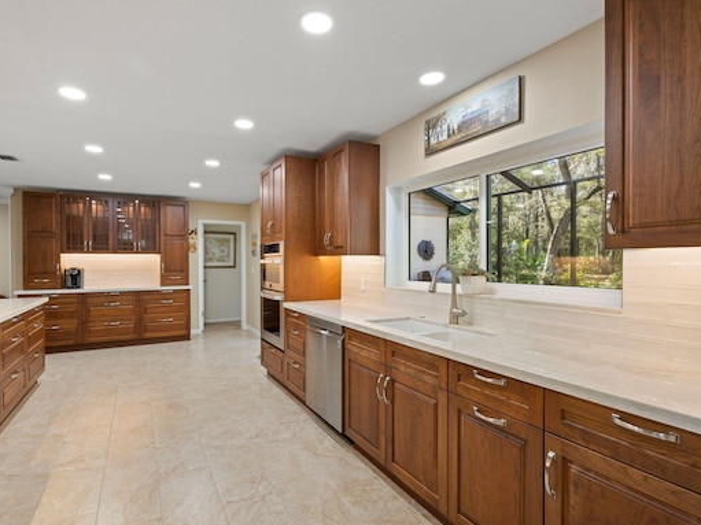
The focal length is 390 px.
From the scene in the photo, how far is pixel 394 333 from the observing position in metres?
2.20

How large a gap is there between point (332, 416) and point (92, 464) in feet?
5.25

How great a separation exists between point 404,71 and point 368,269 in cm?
175

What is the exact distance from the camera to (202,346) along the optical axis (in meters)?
5.87

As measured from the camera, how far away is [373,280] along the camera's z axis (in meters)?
3.55

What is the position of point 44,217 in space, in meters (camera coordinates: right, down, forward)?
(-4.49, -0.66, 5.48)

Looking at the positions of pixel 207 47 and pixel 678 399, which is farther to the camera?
pixel 207 47

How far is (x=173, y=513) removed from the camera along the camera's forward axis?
1.95m

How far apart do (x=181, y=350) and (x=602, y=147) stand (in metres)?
5.49

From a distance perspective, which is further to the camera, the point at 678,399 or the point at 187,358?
the point at 187,358

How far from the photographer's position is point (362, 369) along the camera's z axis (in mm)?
2525

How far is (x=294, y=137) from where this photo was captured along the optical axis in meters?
3.51

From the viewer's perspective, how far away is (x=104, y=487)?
2145 millimetres

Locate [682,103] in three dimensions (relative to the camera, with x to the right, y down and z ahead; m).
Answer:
(1.07, -0.52, 1.36)

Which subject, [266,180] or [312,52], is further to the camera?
[266,180]

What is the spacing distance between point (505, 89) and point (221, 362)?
431 cm

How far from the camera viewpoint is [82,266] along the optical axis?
5954 millimetres

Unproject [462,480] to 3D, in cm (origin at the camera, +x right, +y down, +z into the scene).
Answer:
(49, 97, 176)

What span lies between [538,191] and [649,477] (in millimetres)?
1667

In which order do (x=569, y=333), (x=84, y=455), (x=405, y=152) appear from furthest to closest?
(x=405, y=152) → (x=84, y=455) → (x=569, y=333)

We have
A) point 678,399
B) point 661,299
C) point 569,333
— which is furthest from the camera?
point 569,333

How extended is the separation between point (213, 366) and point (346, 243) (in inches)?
102

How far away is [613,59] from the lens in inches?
59.8
